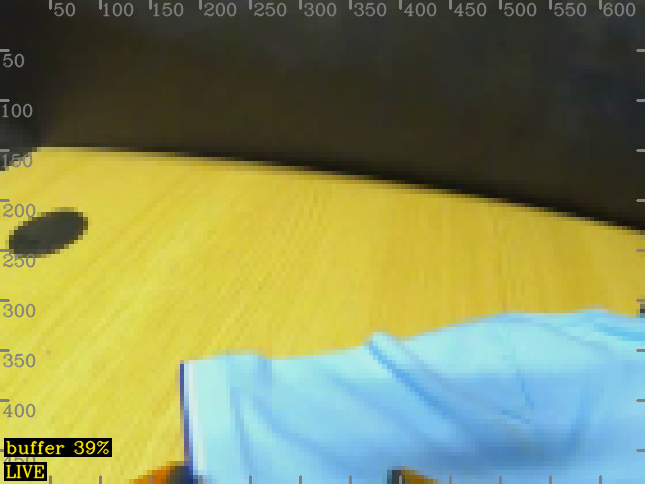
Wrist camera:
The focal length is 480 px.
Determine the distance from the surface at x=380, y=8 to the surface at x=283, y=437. Roughly 249 mm.
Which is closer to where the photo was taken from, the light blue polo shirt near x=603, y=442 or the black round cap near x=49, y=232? The light blue polo shirt.
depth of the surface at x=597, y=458 Roughly 133 mm.
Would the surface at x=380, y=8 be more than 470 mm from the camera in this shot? No.
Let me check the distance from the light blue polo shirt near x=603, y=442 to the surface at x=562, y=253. Roughly 143 mm.
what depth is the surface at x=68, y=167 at Roughly 324 mm.
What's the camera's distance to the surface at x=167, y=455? Roughly 132 mm.
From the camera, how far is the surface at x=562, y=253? Roughly 254 mm.
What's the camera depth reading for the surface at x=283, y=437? Roughly 141 mm.
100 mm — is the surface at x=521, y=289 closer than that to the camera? No.
